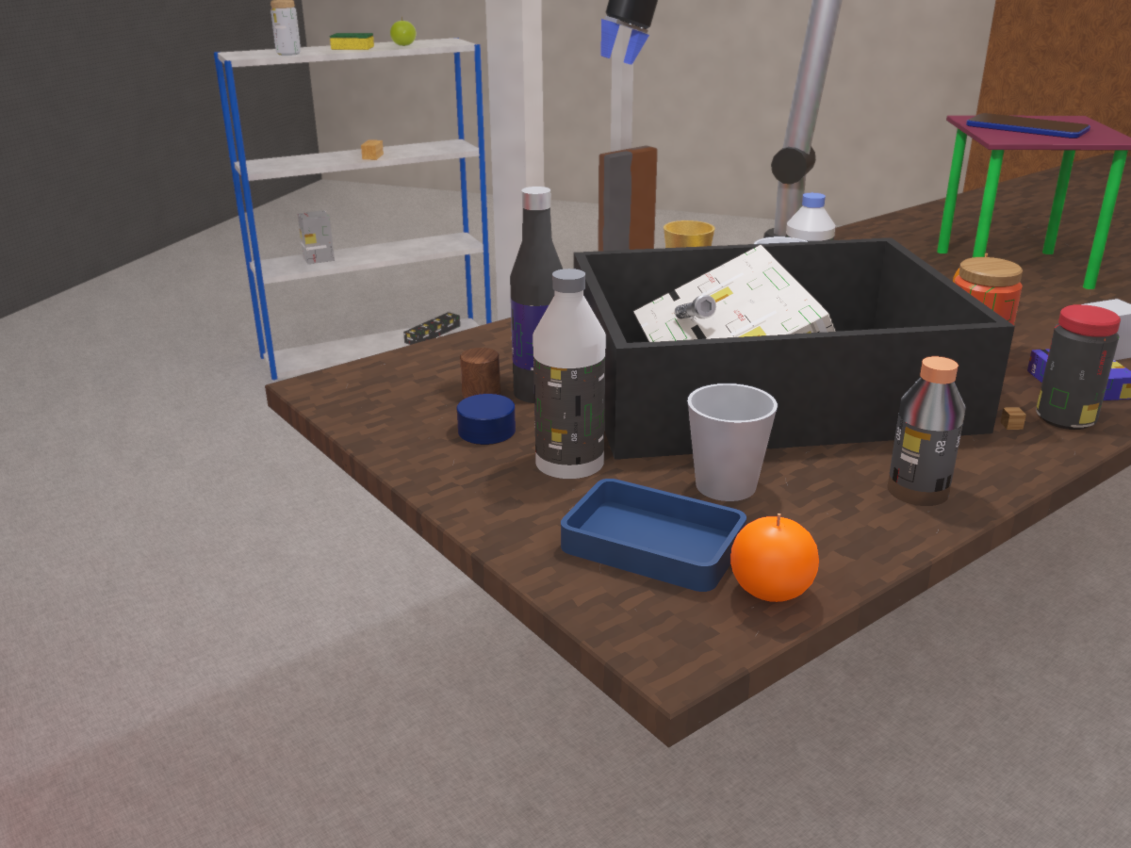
the cup at column 729, row 442 depth value: 0.9 m.
the phone at column 1028, row 125 vs the cylinder at column 485, row 418 nearer camera: The cylinder.
est. distance the spot at pixel column 496, row 309 to the block at column 1012, row 418: 2.4 m.
the block at column 1012, row 418 depth (from camera): 1.1 m.
the spot at pixel column 87, row 413 observed depth: 2.7 m.
depth reading for the spot at pixel column 497, row 375: 1.1 m.
farther item, the spot at pixel column 344, row 533 vs the spot at pixel column 496, row 309: The spot at pixel column 496, row 309.
